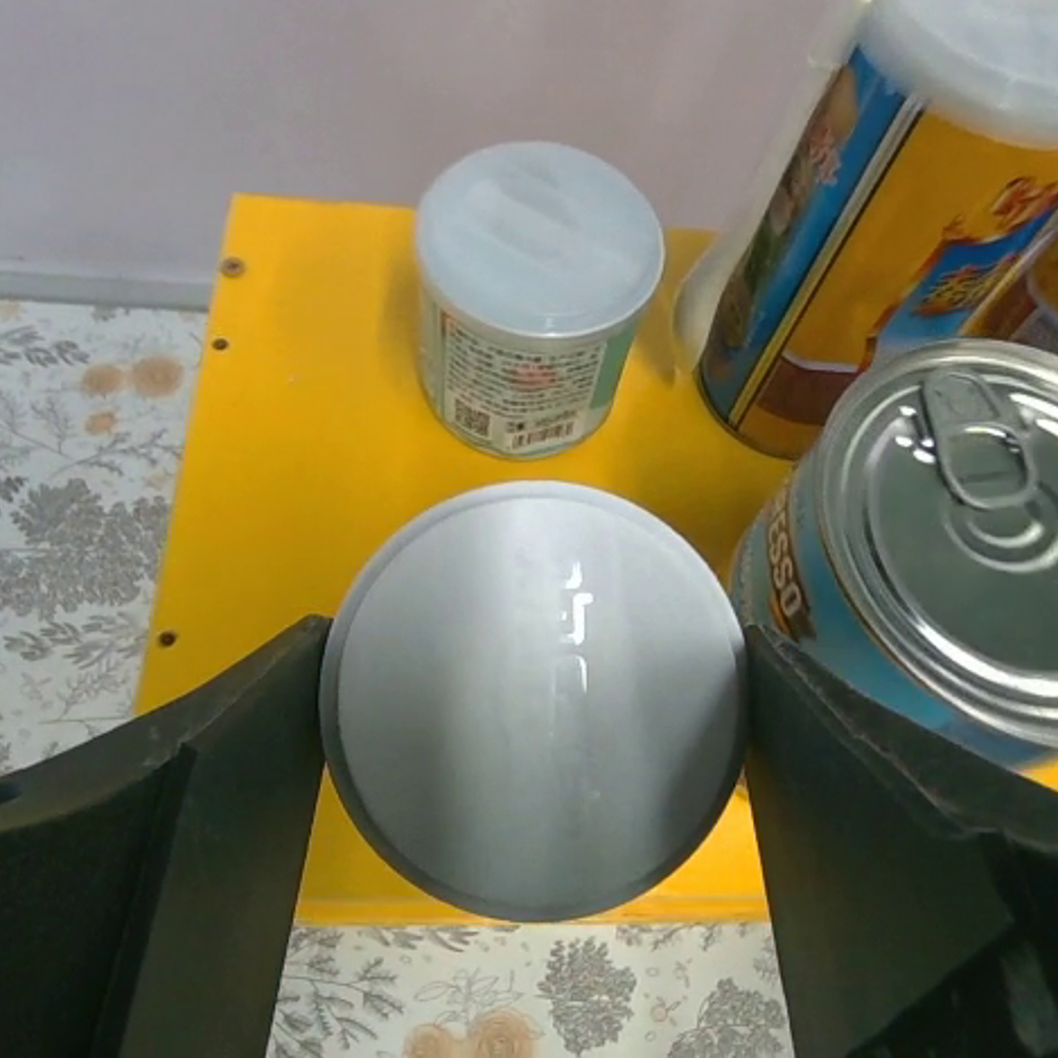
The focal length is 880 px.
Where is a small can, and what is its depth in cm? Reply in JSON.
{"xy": [538, 244], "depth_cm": 23.3}
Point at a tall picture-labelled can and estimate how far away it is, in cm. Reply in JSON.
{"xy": [980, 93], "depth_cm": 17.3}
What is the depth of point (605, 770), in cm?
13.0
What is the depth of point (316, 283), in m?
0.305
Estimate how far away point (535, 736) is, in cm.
13.0
